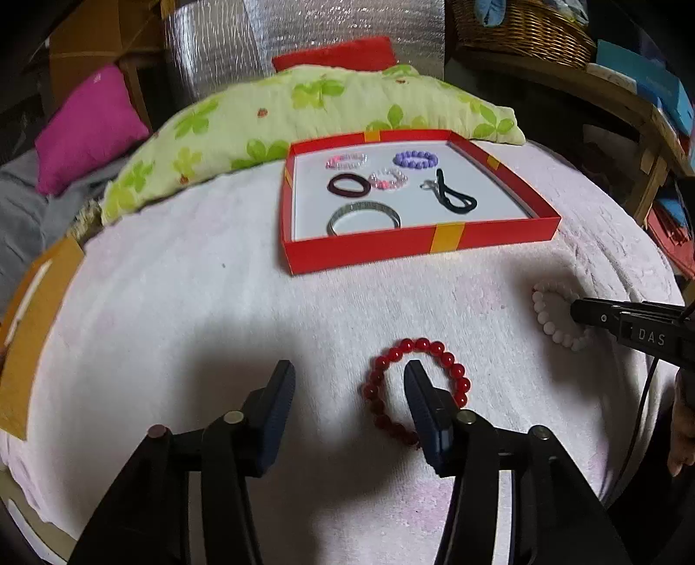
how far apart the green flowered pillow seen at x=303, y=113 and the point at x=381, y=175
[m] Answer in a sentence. The point at x=381, y=175 lies at a distance from the green flowered pillow seen at x=303, y=113 of about 0.201 meters.
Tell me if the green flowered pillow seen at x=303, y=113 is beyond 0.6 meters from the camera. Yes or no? no
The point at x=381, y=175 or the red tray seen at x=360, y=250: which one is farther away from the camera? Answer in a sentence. From the camera's viewpoint, the farther of the point at x=381, y=175 and the red tray seen at x=360, y=250 is the point at x=381, y=175.
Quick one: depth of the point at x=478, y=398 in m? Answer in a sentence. In camera coordinates, the point at x=478, y=398 has a depth of 0.135 meters.
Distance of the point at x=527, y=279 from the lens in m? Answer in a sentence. The z-distance from the camera to the point at x=527, y=279 is 0.186 meters.
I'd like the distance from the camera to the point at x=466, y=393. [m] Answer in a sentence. The range from the camera to the point at x=466, y=393 is 0.139 meters.
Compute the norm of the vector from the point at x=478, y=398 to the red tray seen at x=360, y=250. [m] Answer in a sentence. Between the point at x=478, y=398 and the red tray seen at x=360, y=250, the distance is 0.131 meters.
